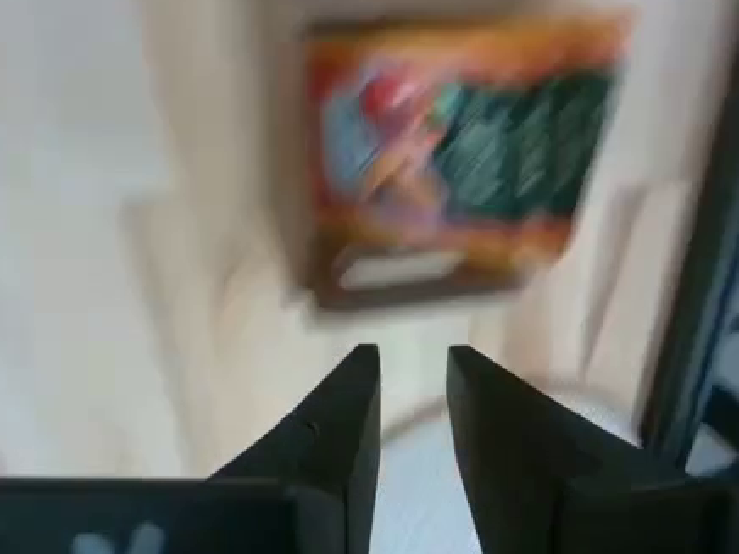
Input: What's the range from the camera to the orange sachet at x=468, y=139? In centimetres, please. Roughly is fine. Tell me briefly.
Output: The distance from the camera to the orange sachet at x=468, y=139 is 16 cm.
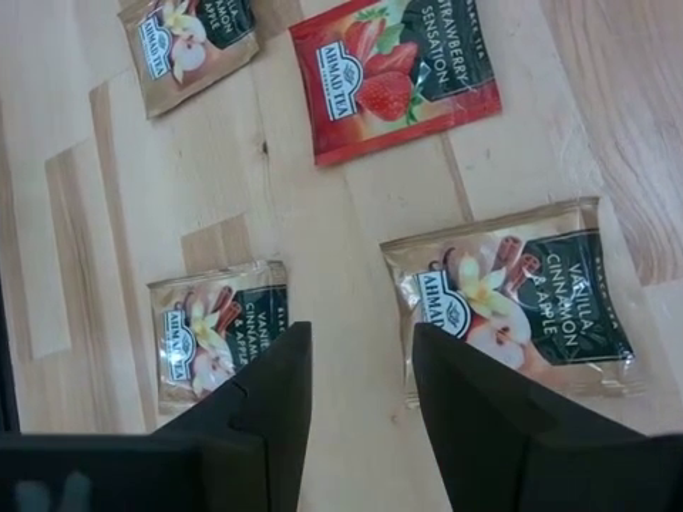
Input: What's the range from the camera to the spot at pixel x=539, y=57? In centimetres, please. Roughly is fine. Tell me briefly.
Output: The distance from the camera to the spot at pixel x=539, y=57 is 17 cm.
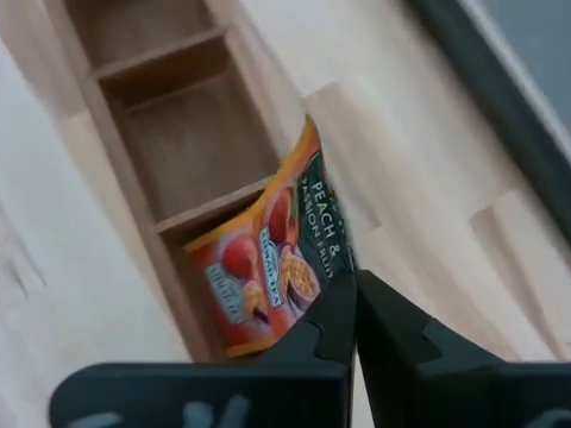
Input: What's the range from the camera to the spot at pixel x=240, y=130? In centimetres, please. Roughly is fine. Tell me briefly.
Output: The distance from the camera to the spot at pixel x=240, y=130 is 22 cm.
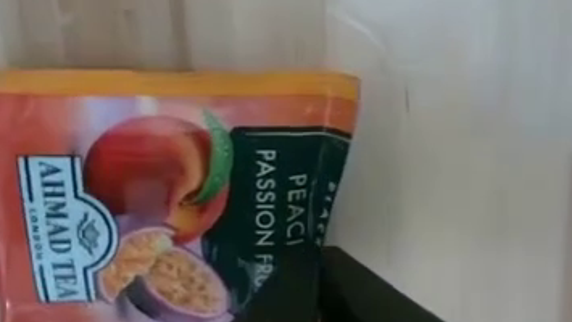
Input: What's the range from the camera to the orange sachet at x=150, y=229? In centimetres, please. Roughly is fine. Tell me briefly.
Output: The distance from the camera to the orange sachet at x=150, y=229 is 10 cm.
